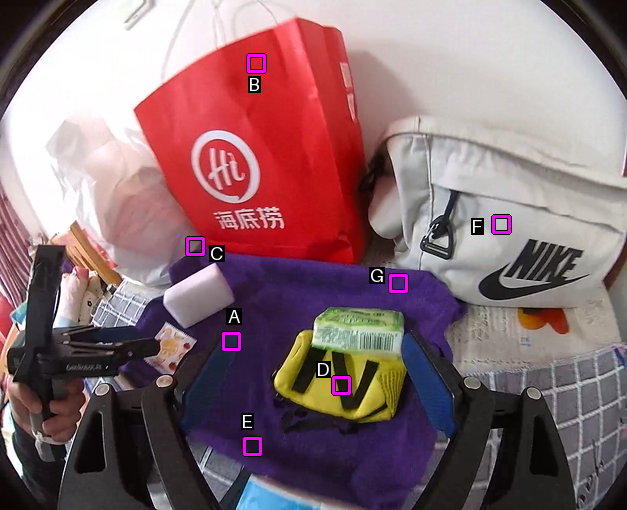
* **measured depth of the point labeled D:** 7 inches
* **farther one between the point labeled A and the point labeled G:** the point labeled G
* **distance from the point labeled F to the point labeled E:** 11 inches
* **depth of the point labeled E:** 6 inches
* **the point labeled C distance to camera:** 14 inches
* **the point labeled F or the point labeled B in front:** the point labeled B
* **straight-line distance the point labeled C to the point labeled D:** 12 inches
